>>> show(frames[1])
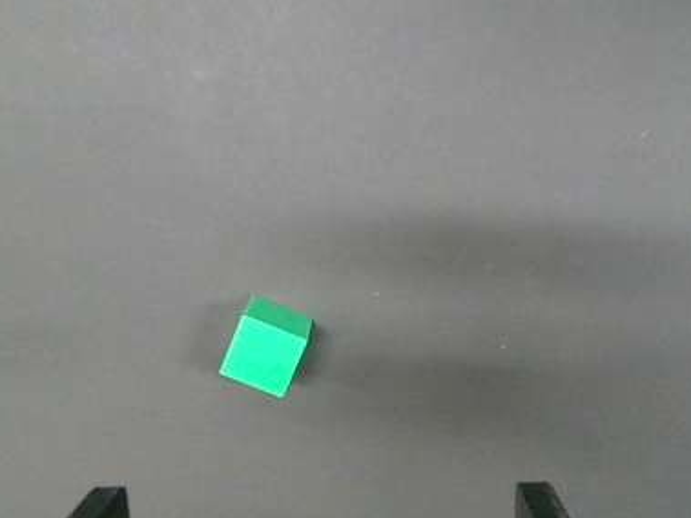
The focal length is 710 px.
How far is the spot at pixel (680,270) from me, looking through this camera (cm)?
approx. 37.7 cm
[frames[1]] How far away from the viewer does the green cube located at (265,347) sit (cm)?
approx. 35.8 cm
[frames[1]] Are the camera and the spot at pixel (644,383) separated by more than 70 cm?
no
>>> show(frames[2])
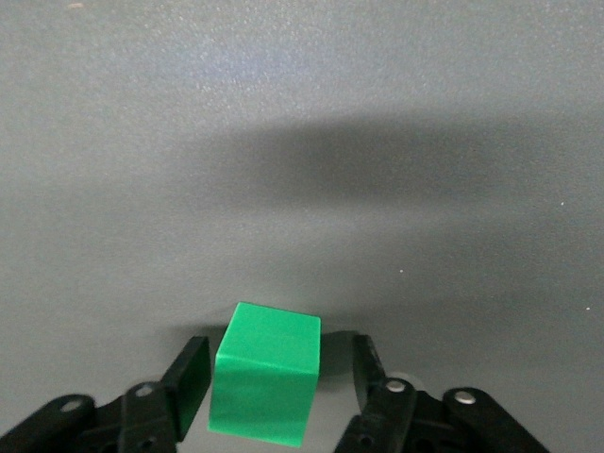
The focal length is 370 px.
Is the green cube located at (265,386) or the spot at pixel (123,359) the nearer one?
the green cube located at (265,386)
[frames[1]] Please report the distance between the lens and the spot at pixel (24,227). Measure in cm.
approx. 38.0 cm
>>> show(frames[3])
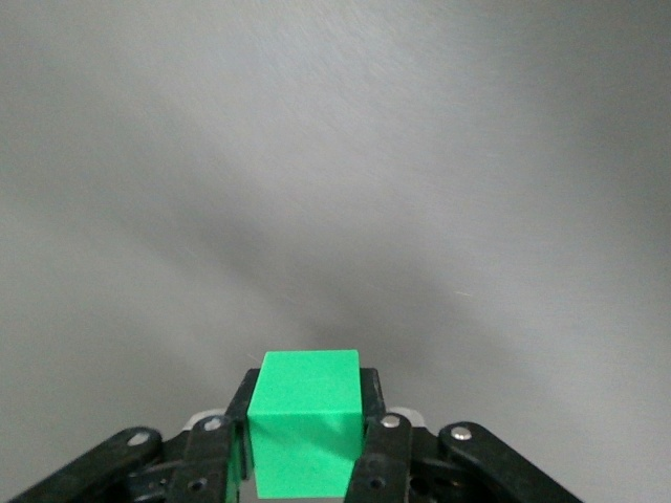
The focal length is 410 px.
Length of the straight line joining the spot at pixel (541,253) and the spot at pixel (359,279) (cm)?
approx. 10.5 cm
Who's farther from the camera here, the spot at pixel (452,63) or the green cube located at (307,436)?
the spot at pixel (452,63)
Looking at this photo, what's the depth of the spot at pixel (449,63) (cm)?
approx. 20.9 cm
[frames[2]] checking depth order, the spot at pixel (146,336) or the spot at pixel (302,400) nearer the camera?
the spot at pixel (302,400)
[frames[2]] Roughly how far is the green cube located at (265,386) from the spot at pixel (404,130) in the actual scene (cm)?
approx. 9.7 cm
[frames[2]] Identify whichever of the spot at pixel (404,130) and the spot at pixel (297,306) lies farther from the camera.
the spot at pixel (297,306)
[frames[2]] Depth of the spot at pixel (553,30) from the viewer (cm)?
approx. 11.3 cm
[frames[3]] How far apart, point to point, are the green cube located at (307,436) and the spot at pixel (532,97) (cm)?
approx. 19.7 cm
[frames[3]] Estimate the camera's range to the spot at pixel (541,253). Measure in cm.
approx. 23.0 cm
